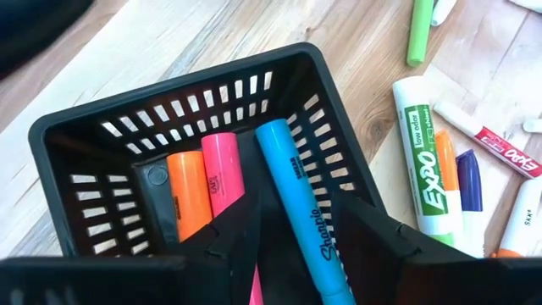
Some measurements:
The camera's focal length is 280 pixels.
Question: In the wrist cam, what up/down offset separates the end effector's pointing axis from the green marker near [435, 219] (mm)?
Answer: 31 millimeters down.

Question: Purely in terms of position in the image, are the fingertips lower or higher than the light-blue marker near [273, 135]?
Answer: The fingertips are lower in the image.

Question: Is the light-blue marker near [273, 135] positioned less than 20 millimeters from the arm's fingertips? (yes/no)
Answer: no

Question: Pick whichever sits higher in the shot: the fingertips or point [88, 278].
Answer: In the shot, the fingertips appear higher than point [88, 278].

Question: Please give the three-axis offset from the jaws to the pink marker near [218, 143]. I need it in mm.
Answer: 37 millimeters left, 14 millimeters up and 33 millimeters forward.

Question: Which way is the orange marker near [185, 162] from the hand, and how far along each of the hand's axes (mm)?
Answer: About 53 millimeters left, 7 millimeters up and 28 millimeters forward.

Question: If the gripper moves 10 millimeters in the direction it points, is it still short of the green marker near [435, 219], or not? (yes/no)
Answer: yes

